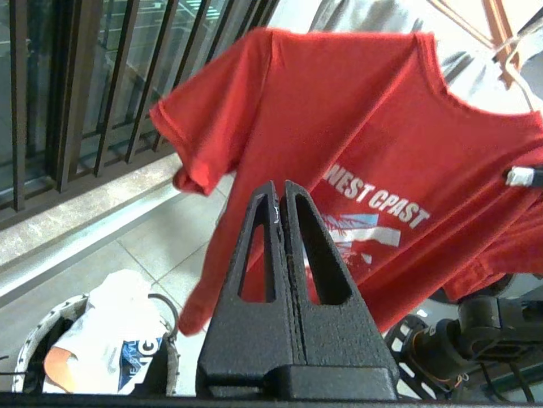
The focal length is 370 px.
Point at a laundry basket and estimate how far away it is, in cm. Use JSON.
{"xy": [47, 331], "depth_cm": 89.2}
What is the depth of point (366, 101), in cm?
36.7
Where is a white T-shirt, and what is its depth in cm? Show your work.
Position in the image: (120, 334)
Edge pixels: (79, 318), (146, 365)
Span in the image = sqrt((146 - 79)^2 + (365 - 318)^2) = 82 px
True span: about 20.2 cm
Depth = focal length * true span / span in the image = 370 * 20.2 / 82 = 91.1 cm
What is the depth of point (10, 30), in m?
0.69
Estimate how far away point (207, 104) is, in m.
0.40
